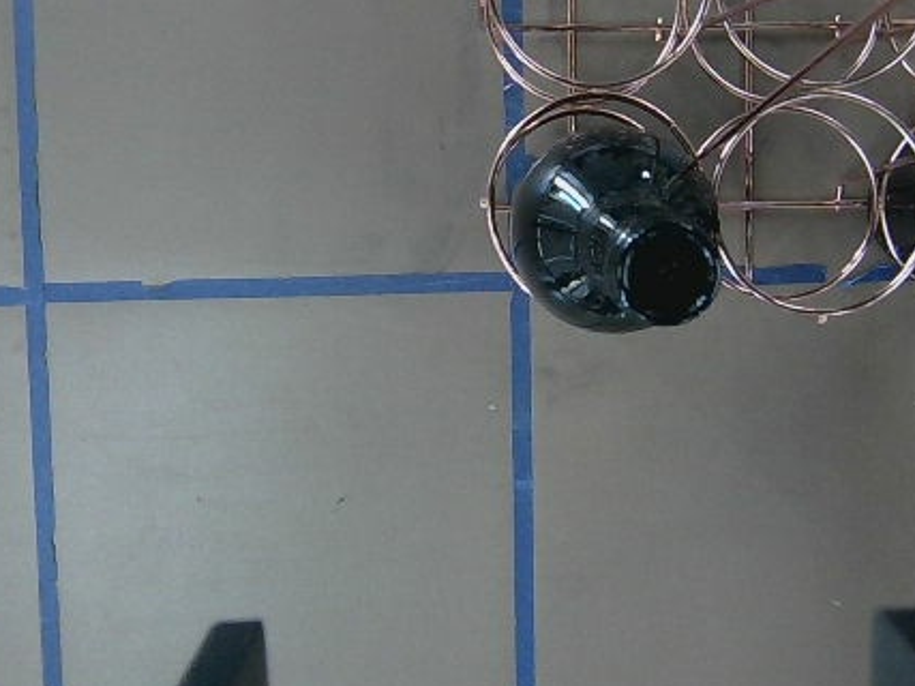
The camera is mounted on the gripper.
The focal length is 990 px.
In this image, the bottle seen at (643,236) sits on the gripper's right.
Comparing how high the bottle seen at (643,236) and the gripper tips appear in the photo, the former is higher.
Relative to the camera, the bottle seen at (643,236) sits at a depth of 9.5 inches.
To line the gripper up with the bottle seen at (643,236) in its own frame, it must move 2.3 inches up.
